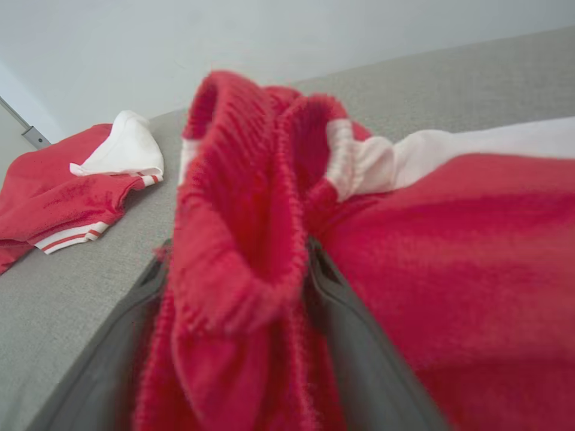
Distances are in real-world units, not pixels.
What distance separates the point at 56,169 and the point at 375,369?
13.24 inches

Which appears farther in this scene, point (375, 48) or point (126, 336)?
point (375, 48)

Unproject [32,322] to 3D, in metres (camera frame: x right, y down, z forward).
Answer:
(-0.197, 0.084, 0.199)

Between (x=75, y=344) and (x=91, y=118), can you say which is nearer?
(x=75, y=344)

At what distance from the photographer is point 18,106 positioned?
80.2cm

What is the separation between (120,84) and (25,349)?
615 millimetres

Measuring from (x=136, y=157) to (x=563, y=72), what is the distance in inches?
13.22

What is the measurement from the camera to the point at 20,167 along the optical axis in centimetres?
26.9

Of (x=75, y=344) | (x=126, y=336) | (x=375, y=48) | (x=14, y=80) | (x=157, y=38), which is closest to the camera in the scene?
(x=126, y=336)

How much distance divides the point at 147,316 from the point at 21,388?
189 millimetres

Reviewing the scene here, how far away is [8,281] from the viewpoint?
251mm

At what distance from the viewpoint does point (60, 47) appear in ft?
1.929

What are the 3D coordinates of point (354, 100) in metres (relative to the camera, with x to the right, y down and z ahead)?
(0.057, -0.099, 0.260)

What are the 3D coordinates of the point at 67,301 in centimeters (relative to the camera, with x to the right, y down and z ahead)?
(-16.2, 6.4, 19.6)

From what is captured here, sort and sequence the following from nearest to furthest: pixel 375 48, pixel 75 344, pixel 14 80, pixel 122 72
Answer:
pixel 75 344
pixel 375 48
pixel 122 72
pixel 14 80

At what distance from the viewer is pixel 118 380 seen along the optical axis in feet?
0.188

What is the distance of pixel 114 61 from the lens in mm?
573

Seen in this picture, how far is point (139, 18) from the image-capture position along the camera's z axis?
1.596 feet

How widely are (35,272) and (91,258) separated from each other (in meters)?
0.078

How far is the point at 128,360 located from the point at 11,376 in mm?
210

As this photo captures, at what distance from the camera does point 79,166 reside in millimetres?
271

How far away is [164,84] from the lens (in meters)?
0.577

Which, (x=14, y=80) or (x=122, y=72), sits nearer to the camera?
(x=122, y=72)
